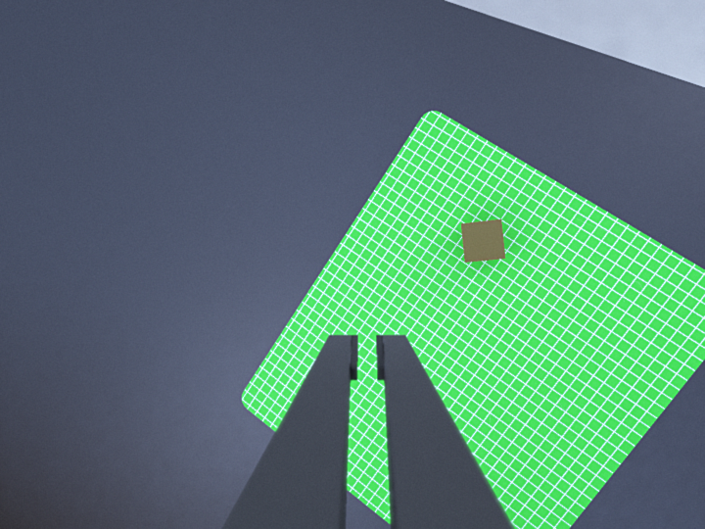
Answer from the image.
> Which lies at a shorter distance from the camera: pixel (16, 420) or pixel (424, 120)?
pixel (424, 120)
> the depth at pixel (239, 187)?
about 0.486 m
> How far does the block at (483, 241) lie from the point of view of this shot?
about 0.399 m
